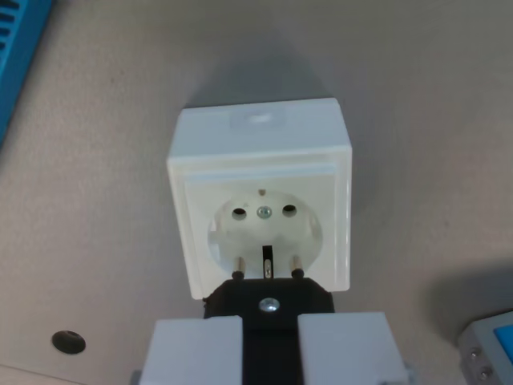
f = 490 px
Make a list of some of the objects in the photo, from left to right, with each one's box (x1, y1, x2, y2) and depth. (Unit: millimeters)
1. blue plastic crate: [0, 0, 52, 142]; 150 mm
2. white power socket: [168, 99, 352, 299]; 156 mm
3. gray and blue box: [458, 312, 513, 385]; 239 mm

